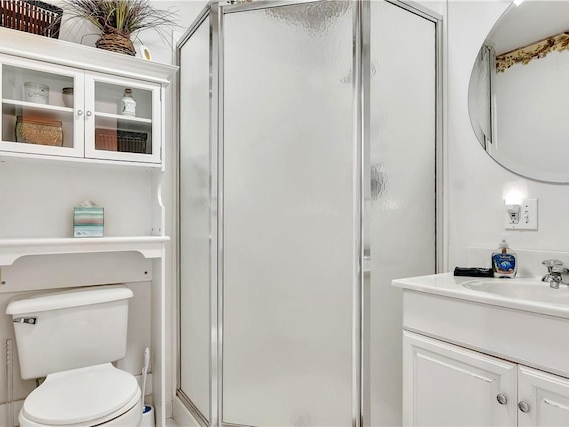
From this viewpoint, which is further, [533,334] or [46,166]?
[46,166]

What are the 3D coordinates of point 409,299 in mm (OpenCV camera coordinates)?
(428, 294, 1264)

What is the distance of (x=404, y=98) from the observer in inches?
61.8

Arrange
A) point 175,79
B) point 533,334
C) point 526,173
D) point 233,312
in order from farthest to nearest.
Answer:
point 175,79 → point 233,312 → point 526,173 → point 533,334

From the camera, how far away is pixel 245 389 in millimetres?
1641

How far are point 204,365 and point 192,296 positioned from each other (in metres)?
0.34

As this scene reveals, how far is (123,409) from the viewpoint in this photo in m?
1.40

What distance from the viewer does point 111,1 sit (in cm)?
173

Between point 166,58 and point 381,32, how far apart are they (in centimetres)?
118

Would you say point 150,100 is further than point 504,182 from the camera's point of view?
Yes

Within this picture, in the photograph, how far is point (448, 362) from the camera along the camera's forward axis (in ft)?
3.73

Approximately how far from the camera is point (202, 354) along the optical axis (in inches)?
70.3

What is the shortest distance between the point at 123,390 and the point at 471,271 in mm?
1446

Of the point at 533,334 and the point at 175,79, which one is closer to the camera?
the point at 533,334

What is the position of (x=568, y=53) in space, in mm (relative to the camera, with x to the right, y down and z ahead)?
(1015, -572, 1312)

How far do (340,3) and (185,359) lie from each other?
1853mm

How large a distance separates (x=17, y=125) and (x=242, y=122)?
0.92 meters

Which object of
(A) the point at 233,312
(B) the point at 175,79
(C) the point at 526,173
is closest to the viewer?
(C) the point at 526,173

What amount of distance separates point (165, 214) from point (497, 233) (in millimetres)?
1606

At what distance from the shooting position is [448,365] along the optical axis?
114 centimetres

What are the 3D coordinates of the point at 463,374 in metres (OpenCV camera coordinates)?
(0.53, 0.48, 1.10)

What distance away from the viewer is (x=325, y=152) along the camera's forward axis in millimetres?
1486

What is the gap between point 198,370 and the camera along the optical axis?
1.82 m
